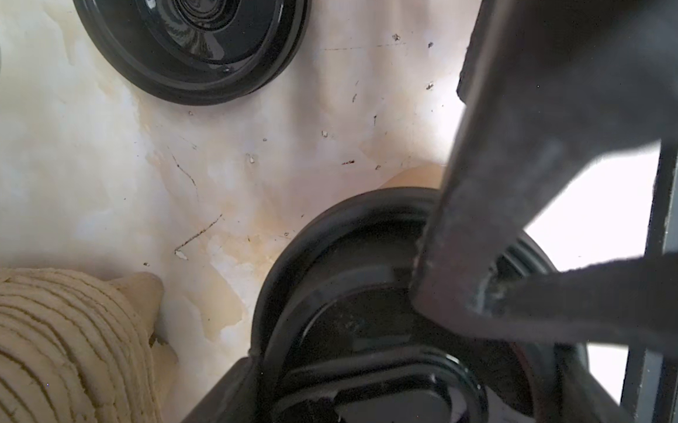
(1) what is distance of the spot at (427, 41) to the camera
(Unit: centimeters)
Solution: ~16.7 centimeters
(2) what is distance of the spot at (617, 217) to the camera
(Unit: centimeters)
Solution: ~17.3 centimeters
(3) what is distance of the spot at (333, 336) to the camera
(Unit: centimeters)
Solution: ~9.5 centimeters
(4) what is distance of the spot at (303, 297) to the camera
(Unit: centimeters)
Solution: ~9.2 centimeters
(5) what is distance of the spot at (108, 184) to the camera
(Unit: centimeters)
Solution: ~22.5 centimeters
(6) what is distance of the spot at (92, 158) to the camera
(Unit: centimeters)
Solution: ~22.2 centimeters
